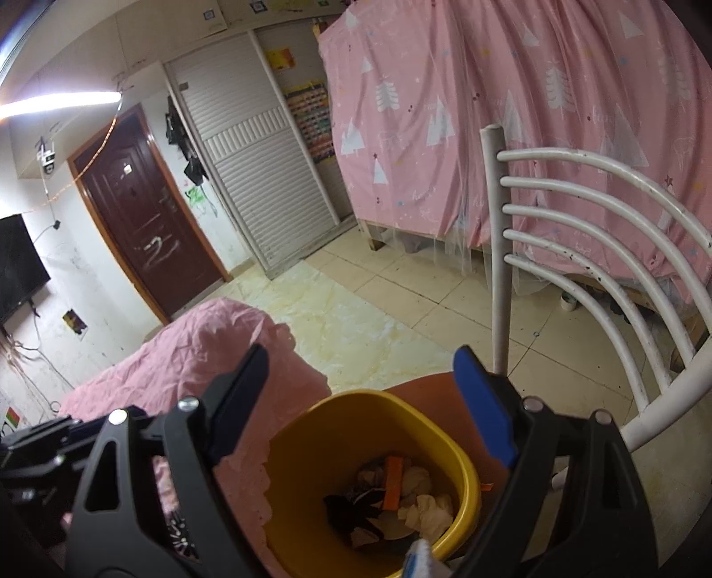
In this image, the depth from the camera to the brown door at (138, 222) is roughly 1880 millimeters.
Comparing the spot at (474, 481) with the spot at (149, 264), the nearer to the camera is the spot at (474, 481).
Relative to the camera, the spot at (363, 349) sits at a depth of 1228 millimeters.
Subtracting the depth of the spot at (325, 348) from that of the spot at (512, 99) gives -600 millimeters.
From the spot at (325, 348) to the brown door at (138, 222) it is 2157 millimeters.
